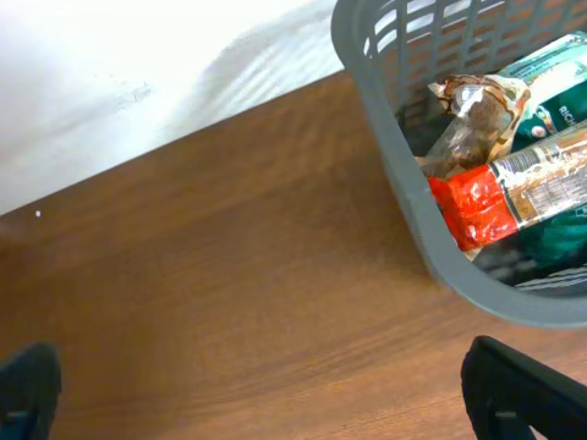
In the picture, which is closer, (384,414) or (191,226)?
(384,414)

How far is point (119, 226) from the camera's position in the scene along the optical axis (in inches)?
24.72

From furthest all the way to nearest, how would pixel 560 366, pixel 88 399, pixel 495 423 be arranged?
pixel 88 399, pixel 560 366, pixel 495 423

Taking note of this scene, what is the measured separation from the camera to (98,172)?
66.8 centimetres

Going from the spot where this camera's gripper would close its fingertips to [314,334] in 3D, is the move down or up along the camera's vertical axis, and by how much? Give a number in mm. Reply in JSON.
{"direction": "down", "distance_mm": 115}

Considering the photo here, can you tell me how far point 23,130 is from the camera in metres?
0.527

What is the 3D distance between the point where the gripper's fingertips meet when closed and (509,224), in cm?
37.1

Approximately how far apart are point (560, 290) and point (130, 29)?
48.0 cm

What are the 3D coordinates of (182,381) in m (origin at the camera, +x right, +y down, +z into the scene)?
(-0.152, 0.222, 0.534)

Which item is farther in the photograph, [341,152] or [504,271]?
[341,152]

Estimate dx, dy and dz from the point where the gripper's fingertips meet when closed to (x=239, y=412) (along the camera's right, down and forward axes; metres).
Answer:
(-0.065, 0.215, 0.413)

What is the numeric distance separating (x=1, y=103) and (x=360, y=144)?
0.479 metres

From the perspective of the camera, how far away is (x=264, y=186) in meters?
0.598

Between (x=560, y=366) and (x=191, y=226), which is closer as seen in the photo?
(x=560, y=366)

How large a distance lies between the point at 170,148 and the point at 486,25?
47.5 cm

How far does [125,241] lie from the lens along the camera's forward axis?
0.617 meters

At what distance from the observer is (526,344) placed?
18.61 inches

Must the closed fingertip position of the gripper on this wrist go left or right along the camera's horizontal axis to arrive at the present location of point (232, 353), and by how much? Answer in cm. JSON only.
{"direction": "left", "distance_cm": 7.6}

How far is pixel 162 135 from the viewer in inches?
24.94

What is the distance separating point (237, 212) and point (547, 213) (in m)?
0.385

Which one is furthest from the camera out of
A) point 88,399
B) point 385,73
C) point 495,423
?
point 88,399

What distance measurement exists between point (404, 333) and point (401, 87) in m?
0.294

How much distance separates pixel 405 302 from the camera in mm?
511

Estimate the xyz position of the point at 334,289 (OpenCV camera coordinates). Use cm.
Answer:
(5.3, 9.2, 53.2)

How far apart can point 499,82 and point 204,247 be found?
16.59 inches

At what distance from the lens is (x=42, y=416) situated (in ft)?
0.273

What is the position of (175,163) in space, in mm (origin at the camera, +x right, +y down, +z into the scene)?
(-194, -93, 642)
